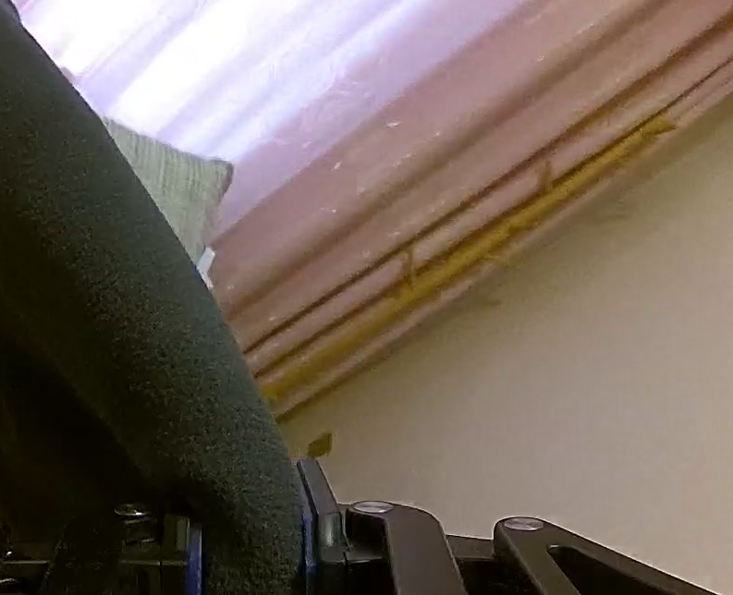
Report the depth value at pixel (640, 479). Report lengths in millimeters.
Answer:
1403 mm
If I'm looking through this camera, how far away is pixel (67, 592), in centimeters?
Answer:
6.6 cm
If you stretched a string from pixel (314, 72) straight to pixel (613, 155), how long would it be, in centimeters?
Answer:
94.3 cm
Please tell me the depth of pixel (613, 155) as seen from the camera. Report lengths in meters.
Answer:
1.989 m
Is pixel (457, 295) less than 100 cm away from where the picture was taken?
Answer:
Nope
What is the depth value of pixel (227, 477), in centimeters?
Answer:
9.9 cm
